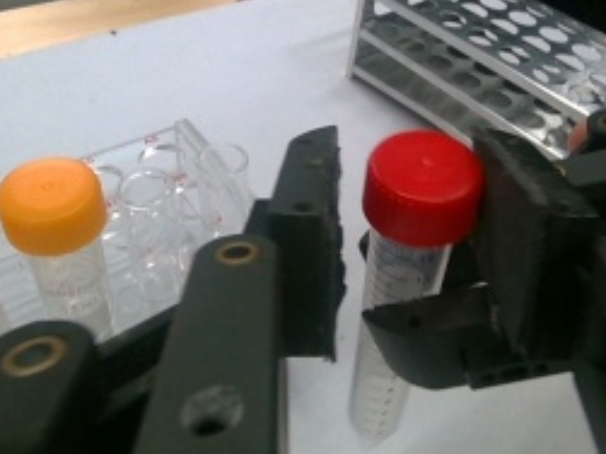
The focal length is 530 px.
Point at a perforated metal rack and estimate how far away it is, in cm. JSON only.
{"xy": [467, 49], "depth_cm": 30.3}
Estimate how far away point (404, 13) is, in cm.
32.5
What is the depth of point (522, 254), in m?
0.074
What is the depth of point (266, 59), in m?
0.388
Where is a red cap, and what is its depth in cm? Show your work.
Position in the image: (426, 177)
Endpoints: (365, 188), (481, 188)
Span in pixels = 481 − 365 = 116 px
True span ≈ 2.0 cm
Depth = focal length × true span / span in pixels = 530 × 2.0 / 116 = 9.1 cm
